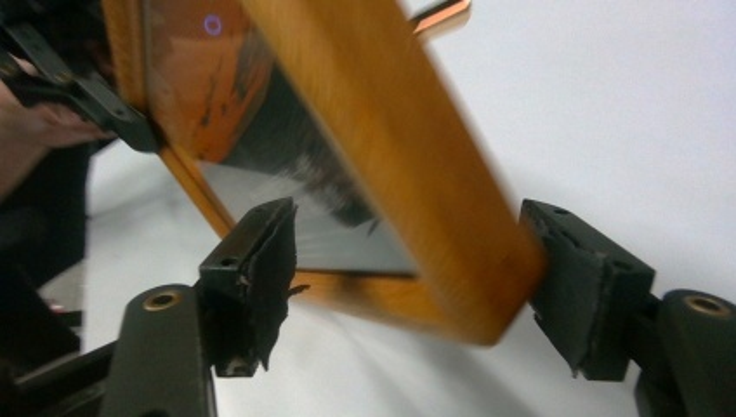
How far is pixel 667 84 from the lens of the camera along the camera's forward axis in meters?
0.198

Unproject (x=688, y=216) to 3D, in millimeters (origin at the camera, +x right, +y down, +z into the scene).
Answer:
(127, 3, 148)

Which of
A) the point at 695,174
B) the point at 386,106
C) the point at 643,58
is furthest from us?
the point at 643,58

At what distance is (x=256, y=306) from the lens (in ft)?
0.230

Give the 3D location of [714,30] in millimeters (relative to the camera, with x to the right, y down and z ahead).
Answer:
(195, -100, 212)

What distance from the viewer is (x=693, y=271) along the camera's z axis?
0.442 ft

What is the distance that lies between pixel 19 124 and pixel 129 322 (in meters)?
0.305

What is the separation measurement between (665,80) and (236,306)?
24.3 centimetres

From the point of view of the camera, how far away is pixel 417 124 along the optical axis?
62 millimetres

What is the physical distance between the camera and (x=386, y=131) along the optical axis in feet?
0.201

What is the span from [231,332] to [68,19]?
23.1 cm

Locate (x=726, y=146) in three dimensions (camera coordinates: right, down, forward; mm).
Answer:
(155, -26, 162)

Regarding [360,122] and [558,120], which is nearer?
[360,122]

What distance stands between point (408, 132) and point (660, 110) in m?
0.193

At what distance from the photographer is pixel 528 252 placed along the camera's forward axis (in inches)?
2.95

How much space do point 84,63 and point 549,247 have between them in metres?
0.256

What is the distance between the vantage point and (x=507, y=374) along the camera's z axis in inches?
5.35

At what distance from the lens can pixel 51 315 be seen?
444 mm

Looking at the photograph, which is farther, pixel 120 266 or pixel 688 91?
pixel 120 266

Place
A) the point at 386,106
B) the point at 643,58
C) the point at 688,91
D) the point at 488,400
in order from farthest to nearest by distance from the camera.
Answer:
the point at 643,58 → the point at 688,91 → the point at 488,400 → the point at 386,106

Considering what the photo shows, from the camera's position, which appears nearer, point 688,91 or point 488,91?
point 688,91

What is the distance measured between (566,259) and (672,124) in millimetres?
158

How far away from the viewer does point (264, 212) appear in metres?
0.088
